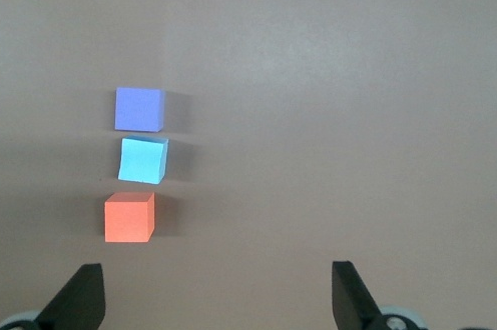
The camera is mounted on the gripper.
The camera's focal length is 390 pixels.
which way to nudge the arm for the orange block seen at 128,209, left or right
left
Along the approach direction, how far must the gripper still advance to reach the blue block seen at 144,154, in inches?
15.5 inches
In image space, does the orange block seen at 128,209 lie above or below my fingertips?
above
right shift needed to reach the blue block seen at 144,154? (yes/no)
no
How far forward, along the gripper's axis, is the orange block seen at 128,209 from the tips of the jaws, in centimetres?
39.1 centimetres
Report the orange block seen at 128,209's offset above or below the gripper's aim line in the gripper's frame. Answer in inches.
down by 4.1 inches
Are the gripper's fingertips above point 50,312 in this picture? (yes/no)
yes
